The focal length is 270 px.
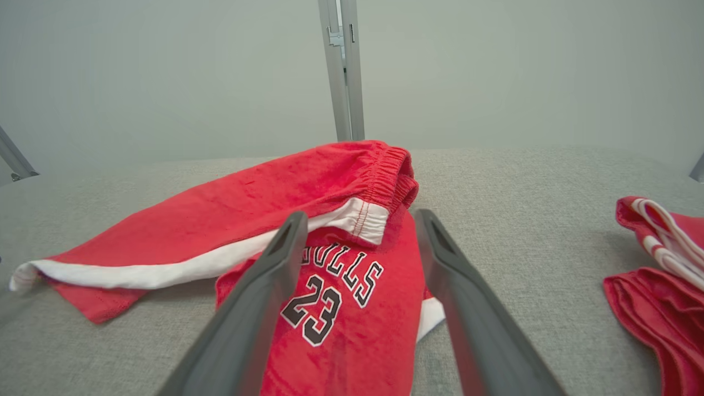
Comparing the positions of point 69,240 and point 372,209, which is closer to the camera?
point 372,209

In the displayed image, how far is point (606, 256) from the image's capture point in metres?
0.183

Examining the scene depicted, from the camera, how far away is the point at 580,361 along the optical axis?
5.25 inches

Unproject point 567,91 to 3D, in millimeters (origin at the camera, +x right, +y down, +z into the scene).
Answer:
(469, -232, 579)

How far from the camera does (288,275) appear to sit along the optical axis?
0.087 m

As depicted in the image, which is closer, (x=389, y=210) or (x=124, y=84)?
(x=389, y=210)

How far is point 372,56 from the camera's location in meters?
0.547

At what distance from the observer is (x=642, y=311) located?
138 millimetres

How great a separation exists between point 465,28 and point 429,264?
0.582 m

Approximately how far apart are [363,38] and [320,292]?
52.2 centimetres

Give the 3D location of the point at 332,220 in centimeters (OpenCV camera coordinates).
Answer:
(-1.1, 1.4, 16.4)

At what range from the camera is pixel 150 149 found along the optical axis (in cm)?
69.7

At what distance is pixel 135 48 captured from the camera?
1.801ft

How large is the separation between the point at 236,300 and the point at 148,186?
35.2 centimetres

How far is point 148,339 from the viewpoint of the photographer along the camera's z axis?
0.170 meters

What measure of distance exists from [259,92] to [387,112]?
0.285 m

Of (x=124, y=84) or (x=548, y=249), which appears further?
(x=124, y=84)
